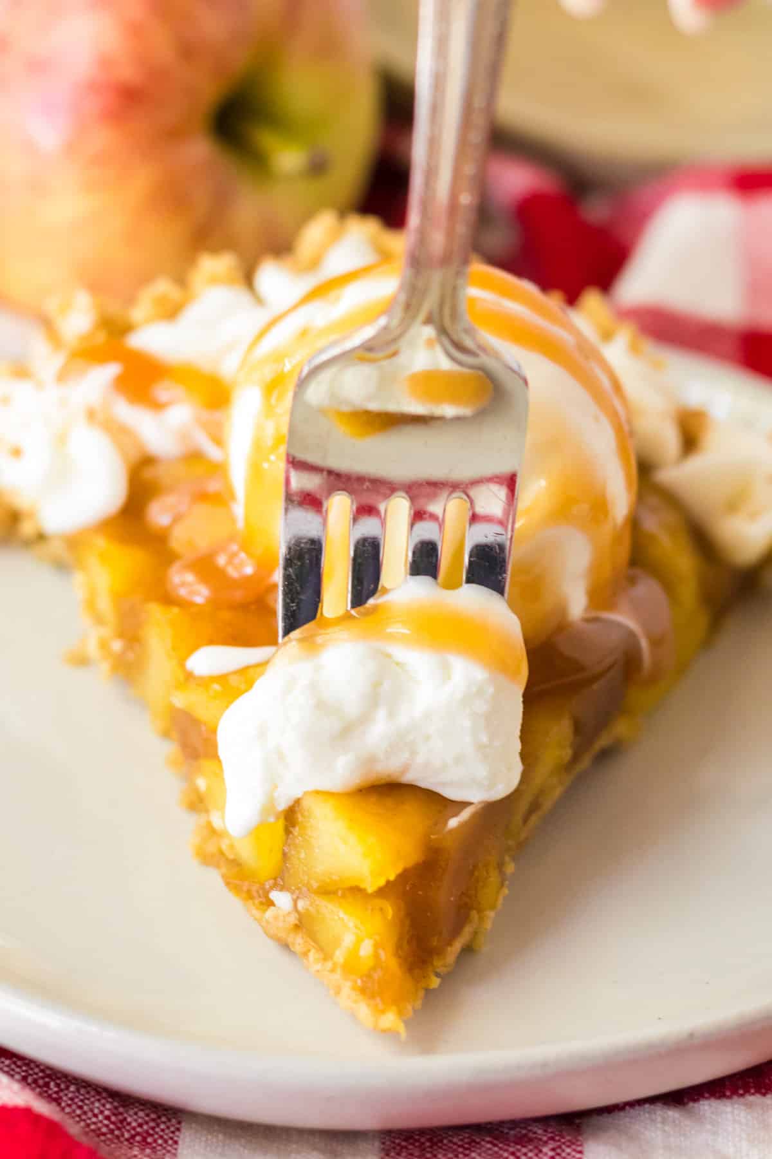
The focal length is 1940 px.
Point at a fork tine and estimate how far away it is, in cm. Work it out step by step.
Pixel: (300, 566)
Edge pixels: (294, 631), (301, 499)
Span in the image = √((301 - 294)² + (631 - 499)²) = 132 px
Physical span ≈ 1.3 cm
Distance = focal length · physical span / span in the image = 1940 · 1.3 / 132 = 19.1 cm
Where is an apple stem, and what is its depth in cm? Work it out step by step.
Pixel: (282, 150)
Edge pixels: (231, 130), (324, 169)
Span in the image = √((324 - 231)² + (169 - 130)²) = 101 px
Physical span ≈ 1.7 cm
Distance = focal length · physical span / span in the image = 1940 · 1.7 / 101 = 32.7 cm
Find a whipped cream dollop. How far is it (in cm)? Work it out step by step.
Pixel: (375, 718)
Edge pixels: (222, 759), (523, 678)
Span in the image = √((523 - 222)² + (759 - 678)²) = 312 px
Physical span ≈ 3.0 cm
Distance = focal length · physical span / span in the image = 1940 · 3.0 / 312 = 18.7 cm
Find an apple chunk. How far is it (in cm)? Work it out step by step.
Pixel: (359, 836)
Edge pixels: (285, 859), (456, 808)
Span in the image = √((456 - 285)² + (859 - 808)²) = 178 px
Physical span ≈ 1.8 cm
Distance = focal length · physical span / span in the image = 1940 · 1.8 / 178 = 19.6 cm
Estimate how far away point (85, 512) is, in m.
0.236
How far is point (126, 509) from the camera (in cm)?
23.8
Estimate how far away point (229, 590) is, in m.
0.219
